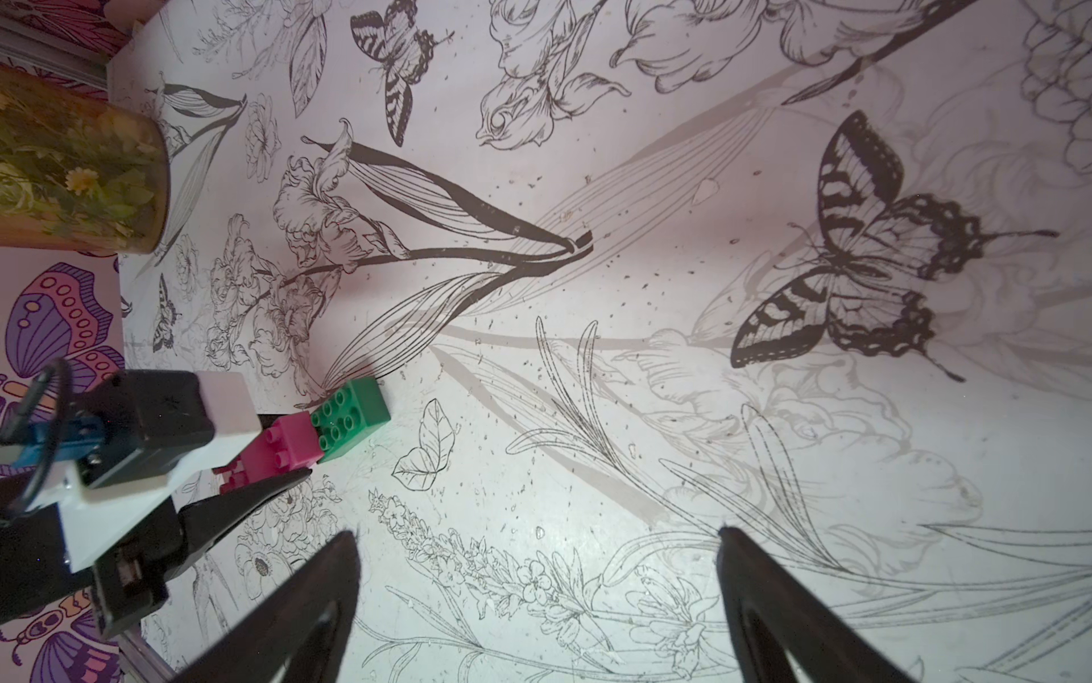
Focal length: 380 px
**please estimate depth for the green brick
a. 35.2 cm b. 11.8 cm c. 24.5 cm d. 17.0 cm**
c

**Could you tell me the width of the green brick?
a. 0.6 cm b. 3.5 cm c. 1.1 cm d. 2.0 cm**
b

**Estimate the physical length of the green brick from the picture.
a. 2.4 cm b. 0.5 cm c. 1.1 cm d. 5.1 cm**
d

